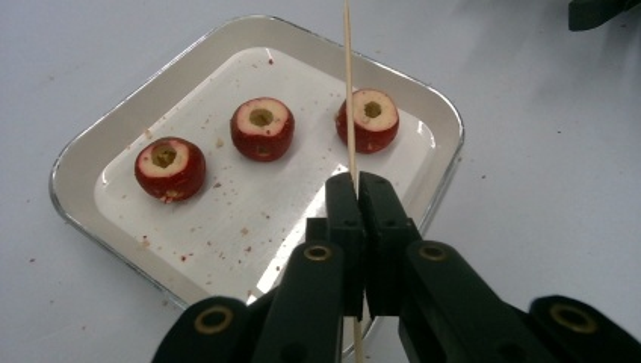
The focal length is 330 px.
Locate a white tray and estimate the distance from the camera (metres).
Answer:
(77, 147), 0.146 metres

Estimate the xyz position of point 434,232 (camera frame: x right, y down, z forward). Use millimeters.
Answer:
(53, 24, 154)

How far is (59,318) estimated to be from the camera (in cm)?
12.8

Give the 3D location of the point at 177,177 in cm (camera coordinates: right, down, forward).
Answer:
(-6.1, -0.2, 13.9)

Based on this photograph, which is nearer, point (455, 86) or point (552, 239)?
point (552, 239)

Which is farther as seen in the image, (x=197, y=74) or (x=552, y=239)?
(x=197, y=74)

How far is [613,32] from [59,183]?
13.78 inches

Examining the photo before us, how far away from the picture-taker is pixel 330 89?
190 mm

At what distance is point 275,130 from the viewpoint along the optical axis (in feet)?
0.49

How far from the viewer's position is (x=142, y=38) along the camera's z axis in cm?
20.8

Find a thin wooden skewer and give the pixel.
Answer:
[348, 91]

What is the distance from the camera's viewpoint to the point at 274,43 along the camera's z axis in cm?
20.2

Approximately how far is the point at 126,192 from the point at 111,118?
1.43 inches

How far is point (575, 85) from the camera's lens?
20.6cm

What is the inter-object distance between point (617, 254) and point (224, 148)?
0.639ft

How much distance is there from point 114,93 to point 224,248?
0.12m

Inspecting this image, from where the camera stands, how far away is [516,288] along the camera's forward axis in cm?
14.3

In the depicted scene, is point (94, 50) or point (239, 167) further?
point (94, 50)

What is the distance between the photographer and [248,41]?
20.1cm
